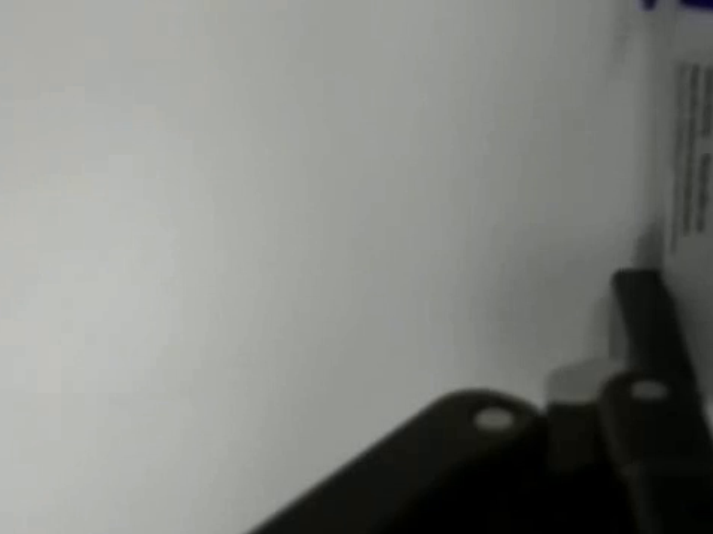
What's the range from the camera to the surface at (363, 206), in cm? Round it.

It's about 18cm away.

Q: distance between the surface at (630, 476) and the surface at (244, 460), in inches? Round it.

My estimate is 4in.

